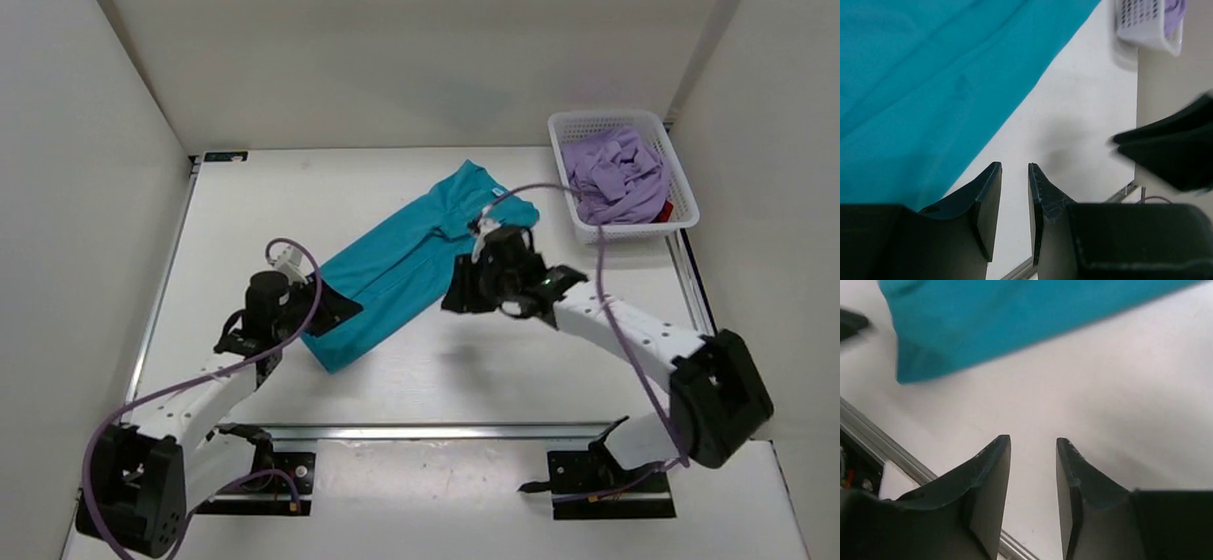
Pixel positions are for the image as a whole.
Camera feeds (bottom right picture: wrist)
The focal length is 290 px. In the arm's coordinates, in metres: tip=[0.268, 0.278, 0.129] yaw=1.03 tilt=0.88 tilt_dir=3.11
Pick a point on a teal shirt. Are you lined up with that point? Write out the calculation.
Teal shirt: pixel (1051, 282)
Spot straight below the gripper: (1108, 414)
Error right in the image ~ -0.053 m
Error up in the image ~ 0.114 m
Image right, in the arm's axes = (cos(yaw), sin(yaw)) = (cos(1.03), sin(1.03)) = (0.515, 0.857)
Image up, in the arm's axes = (-sin(yaw), cos(yaw)) = (-0.857, 0.515)
Move = error right * image right + error up * image up = -0.053 * (0.515, 0.857) + 0.114 * (-0.857, 0.515) = (-0.125, 0.013) m
New position = tip + move = (0.268, 0.278) + (-0.125, 0.013) = (0.143, 0.291) m
Length of the move = sqrt((-0.125)**2 + 0.013**2) = 0.126 m
Lined up (within 0.02 m)? 0.126 >= 0.02, so no
